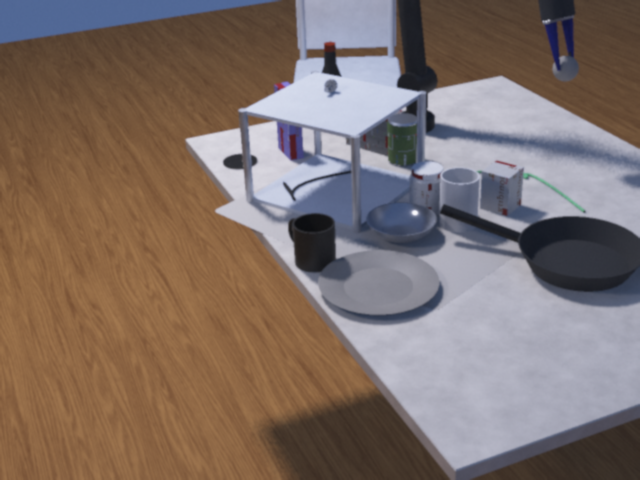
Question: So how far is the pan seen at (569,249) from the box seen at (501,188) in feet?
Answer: Close to 0.7 ft.

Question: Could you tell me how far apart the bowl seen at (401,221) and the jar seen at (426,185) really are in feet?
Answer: Close to 0.3 ft.

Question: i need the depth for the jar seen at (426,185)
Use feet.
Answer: Close to 6.5 ft.

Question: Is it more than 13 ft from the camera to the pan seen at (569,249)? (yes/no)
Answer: No.

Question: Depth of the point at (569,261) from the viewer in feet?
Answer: 6.0 ft or so.

